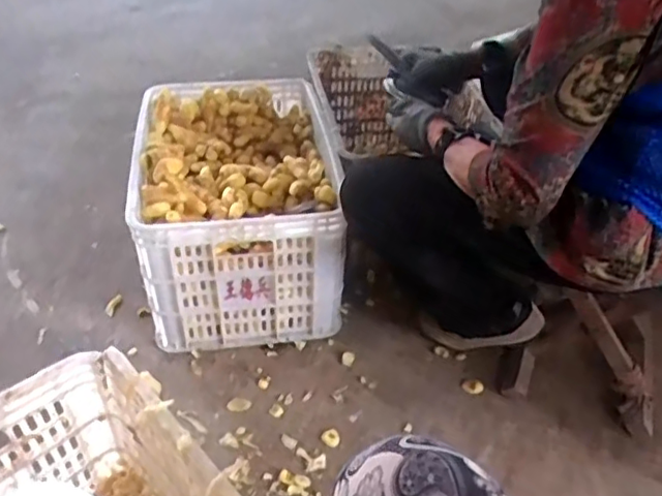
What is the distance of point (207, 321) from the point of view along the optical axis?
1.081 meters

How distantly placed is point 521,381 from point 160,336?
635 millimetres

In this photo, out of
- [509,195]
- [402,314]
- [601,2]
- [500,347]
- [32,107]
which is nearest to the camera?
[601,2]

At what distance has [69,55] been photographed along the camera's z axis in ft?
6.182

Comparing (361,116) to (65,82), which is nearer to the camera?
(361,116)

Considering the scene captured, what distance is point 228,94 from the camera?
1194mm

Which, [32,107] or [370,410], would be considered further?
[32,107]

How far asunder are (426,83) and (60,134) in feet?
3.395

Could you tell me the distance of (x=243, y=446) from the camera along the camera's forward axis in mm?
975

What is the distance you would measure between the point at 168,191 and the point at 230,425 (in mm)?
390

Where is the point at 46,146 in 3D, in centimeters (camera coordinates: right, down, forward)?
(-72.3, -25.9, 157.1)

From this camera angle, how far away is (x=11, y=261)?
1.249 meters

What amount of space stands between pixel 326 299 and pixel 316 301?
19 mm

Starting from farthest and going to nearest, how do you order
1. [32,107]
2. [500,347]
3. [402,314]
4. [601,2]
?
1. [32,107]
2. [402,314]
3. [500,347]
4. [601,2]

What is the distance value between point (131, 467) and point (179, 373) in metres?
0.210

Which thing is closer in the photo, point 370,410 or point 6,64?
point 370,410

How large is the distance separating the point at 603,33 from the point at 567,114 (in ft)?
0.307

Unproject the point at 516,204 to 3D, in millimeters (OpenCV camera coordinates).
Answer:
(233, -55, 777)

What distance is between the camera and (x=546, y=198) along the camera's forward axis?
30.20 inches

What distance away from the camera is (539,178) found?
75.1 centimetres

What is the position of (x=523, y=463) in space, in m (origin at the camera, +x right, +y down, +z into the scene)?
(0.293, 0.328, 0.941)

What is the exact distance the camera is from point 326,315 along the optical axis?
1110 mm

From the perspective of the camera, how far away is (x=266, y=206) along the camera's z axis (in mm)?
1058
